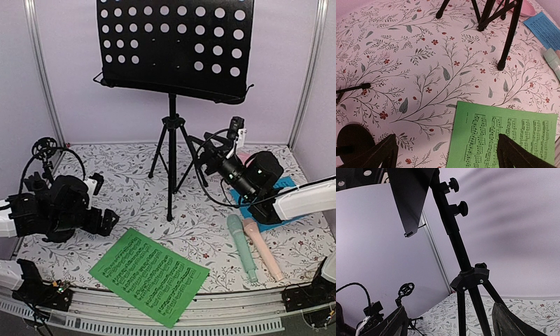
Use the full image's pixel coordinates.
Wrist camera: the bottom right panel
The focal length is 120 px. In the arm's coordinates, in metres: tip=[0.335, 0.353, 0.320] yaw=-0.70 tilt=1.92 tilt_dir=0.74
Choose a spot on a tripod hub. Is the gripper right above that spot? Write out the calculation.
Tripod hub: at (470, 276)
Where the gripper would land: (450, 312)
Offset right in the image ≈ 0.033 m
Offset up in the image ≈ 0.093 m
Image right, in the arm's axes = (cos(yaw), sin(yaw)) = (cos(-0.70), sin(-0.70)) = (0.765, -0.644)
Image up, in the arm's axes = (-sin(yaw), cos(yaw)) = (0.644, 0.765)
Move = offset right × image right + offset up × image up = 0.033 × (0.765, -0.644) + 0.093 × (0.644, 0.765) = (0.085, 0.050) m
Goal = tip + move = (0.335, 0.353) + (0.085, 0.050) = (0.420, 0.403) m
Length of the move = √(0.085² + 0.050²) = 0.099 m
Lined up (within 0.02 m)? 0.099 ≥ 0.02, so no
